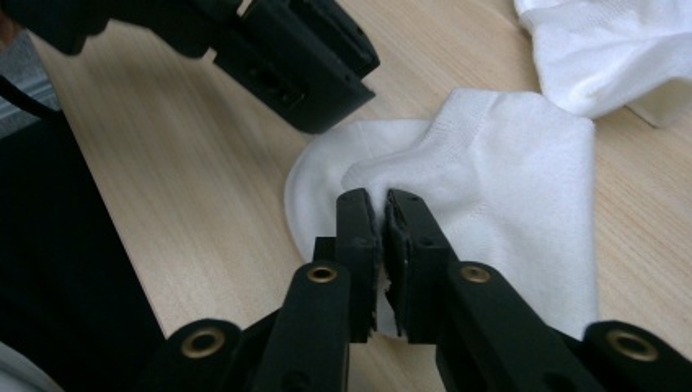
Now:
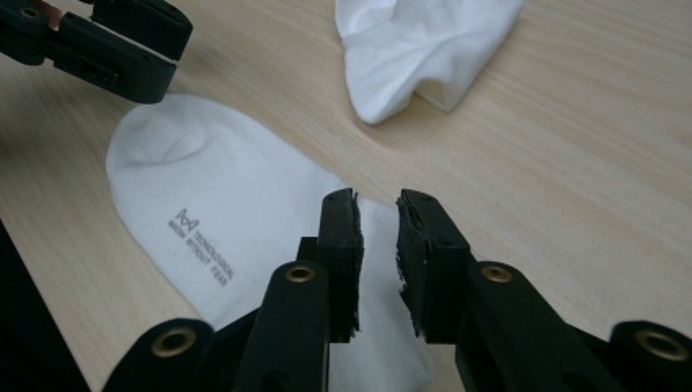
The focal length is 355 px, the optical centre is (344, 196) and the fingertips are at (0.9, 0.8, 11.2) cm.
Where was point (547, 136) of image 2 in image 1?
out of view
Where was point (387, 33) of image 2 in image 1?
[584, 15]
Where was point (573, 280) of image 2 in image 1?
out of view
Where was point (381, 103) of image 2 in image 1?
[577, 99]
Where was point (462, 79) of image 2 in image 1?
out of view
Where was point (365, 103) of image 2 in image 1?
[560, 95]
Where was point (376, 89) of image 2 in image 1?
[571, 80]
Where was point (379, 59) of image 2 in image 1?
[573, 45]
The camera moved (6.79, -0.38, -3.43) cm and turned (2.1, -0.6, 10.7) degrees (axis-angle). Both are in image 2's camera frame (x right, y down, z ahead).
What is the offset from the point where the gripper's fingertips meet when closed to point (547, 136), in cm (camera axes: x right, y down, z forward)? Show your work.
Same point in image 1: out of view, so can't triangulate
Estimated depth ≈ 16.3 cm
Right of the camera = (x - centre x) · depth / focal length = (547 - 344) · 16.3 / 355 = 9.3 cm
Down from the camera = (y - centre y) · depth / focal length = (136 - 196) · 16.3 / 355 = -2.8 cm
From the fingertips = (right, down, depth) - fingertips = (9.3, -2.8, 16.3) - (0.9, 0.8, 11.2) = (8.4, -3.6, 5.1) cm
Is that point where the fingertips would close? no
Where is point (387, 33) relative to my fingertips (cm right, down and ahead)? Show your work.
Same point in image 1: (584, 15)
Lens distortion: small
Corrected for the turn = (584, 15) rotated by (-2.1, 0.6, -10.7) degrees = (548, -11)
Parallax in x = 548 - 387 = 161 px
Pixels from centre = 548 - 344 = 204 px
Depth = (focal length · move right - pixels from centre · move ahead) / parallax = (355 · 6.79 - 204 · (-3.43)) / 161 = (2410.45 - (-699.72)) / 161 = 3110.17 / 161 = 19.3 cm
Right of the camera = (x - centre x) · depth / focal length = (387 - 344) · 19.3 / 355 = 2.3 cm
Down from the camera = (y - centre y) · depth / focal length = (33 - 196) · 19.3 / 355 = -8.9 cm
From the fingertips = (right, down, depth) - fingertips = (2.3, -8.9, 19.3) - (0.9, 0.8, 11.2) = (1.4, -9.7, 8.1) cm
Is that point where the fingertips would close? no
